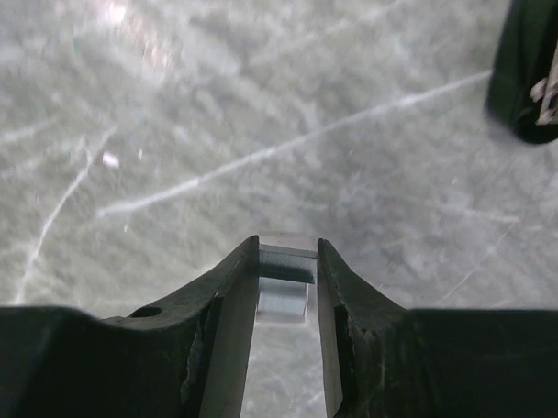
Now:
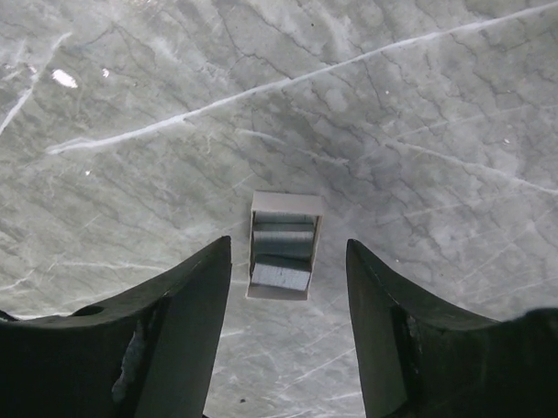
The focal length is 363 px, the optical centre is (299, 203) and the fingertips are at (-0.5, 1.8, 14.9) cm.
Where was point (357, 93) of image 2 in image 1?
[328, 154]
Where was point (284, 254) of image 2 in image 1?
[283, 283]
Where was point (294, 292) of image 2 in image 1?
[294, 317]
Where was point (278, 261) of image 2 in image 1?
[278, 290]
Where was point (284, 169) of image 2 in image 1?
[277, 215]
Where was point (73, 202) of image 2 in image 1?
[114, 252]
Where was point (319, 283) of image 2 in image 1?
[316, 309]
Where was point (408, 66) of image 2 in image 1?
[364, 132]
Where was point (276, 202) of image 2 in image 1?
[274, 240]
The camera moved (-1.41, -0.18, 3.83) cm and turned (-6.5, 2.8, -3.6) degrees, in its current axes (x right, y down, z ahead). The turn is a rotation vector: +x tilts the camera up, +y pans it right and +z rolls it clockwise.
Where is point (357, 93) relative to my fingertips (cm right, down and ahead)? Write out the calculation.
In image 1: (328, 154)
Lens distortion: small
Without the rotation = (328, 154) rotated by (6.5, -2.8, 3.6) degrees = (315, 113)
Shift in x = 315 - 357 = -42 px
Pixels from centre = 315 - 299 = 16 px
Depth = (focal length * move right - pixels from centre * move ahead) / shift = (363 * (-1.41) - 16 * 3.83) / (-42) = (-511.83 - 61.28) / (-42) = -573.11 / (-42) = 13.6 cm
Right of the camera = (x - centre x) * depth / focal length = (357 - 299) * 13.6 / 363 = 2.2 cm
Down from the camera = (y - centre y) * depth / focal length = (93 - 203) * 13.6 / 363 = -4.1 cm
From the fingertips = (right, down, depth) - fingertips = (2.2, -4.1, 13.6) - (-0.5, 1.8, 14.9) = (2.7, -5.9, -1.3) cm
Is that point where the fingertips would close? no
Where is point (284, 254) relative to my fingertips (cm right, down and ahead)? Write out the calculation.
In image 1: (283, 283)
Lens distortion: small
Without the rotation = (283, 283) rotated by (6.5, -2.8, 3.6) degrees = (262, 239)
Shift in x = 262 - 284 = -22 px
Pixels from centre = 262 - 299 = -37 px
Depth = (focal length * move right - pixels from centre * move ahead) / shift = (363 * (-1.41) - (-37) * 3.83) / (-22) = (-511.83 - (-141.71)) / (-22) = -370.12 / (-22) = 16.8 cm
Right of the camera = (x - centre x) * depth / focal length = (284 - 299) * 16.8 / 363 = -0.7 cm
Down from the camera = (y - centre y) * depth / focal length = (254 - 203) * 16.8 / 363 = 2.4 cm
From the fingertips = (right, down, depth) - fingertips = (-0.7, 2.4, 16.8) - (-0.5, 1.8, 14.9) = (-0.2, 0.6, 1.9) cm
Is that point where the fingertips would close? maybe
